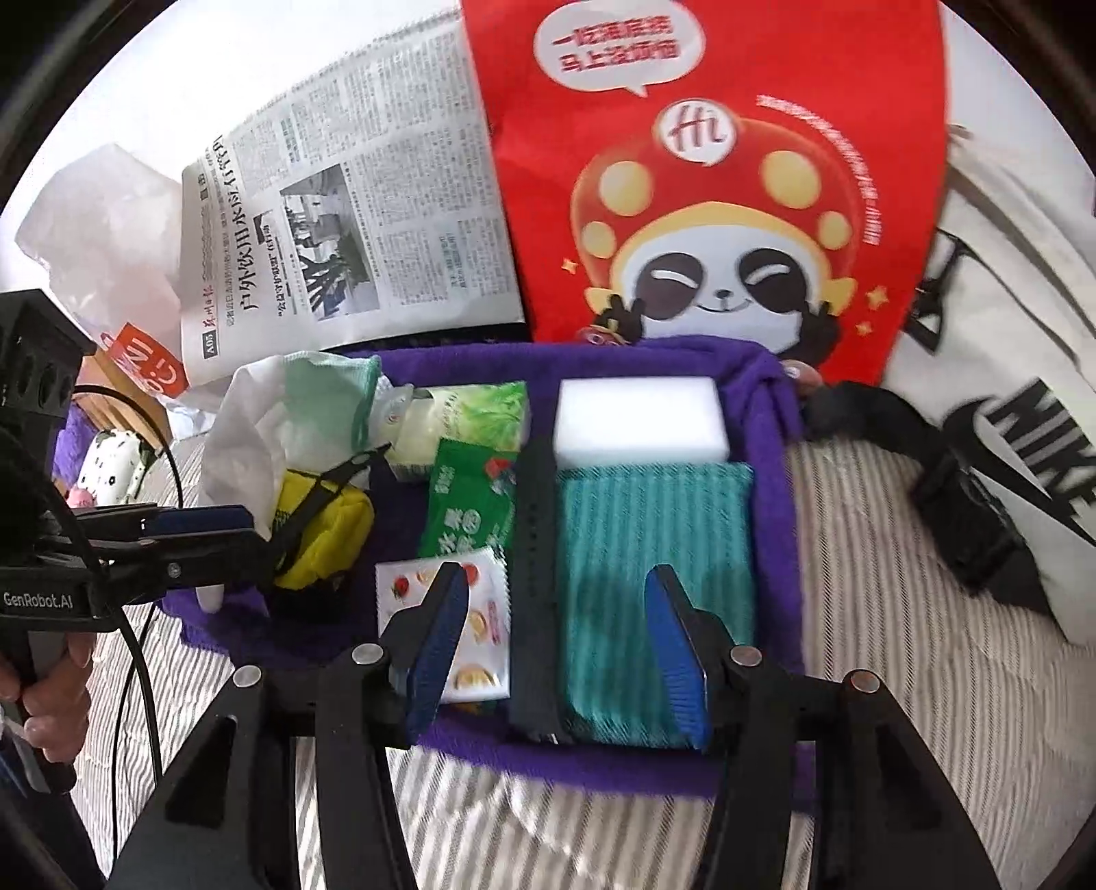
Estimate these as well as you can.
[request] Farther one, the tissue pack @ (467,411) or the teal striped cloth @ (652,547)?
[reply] The tissue pack
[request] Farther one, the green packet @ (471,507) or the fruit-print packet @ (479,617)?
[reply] The green packet
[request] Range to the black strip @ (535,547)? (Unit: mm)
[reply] 174 mm
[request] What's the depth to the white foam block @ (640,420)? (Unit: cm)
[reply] 19.6 cm
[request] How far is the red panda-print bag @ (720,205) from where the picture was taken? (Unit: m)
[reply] 0.159 m
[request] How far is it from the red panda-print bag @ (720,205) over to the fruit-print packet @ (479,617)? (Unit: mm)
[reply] 213 mm
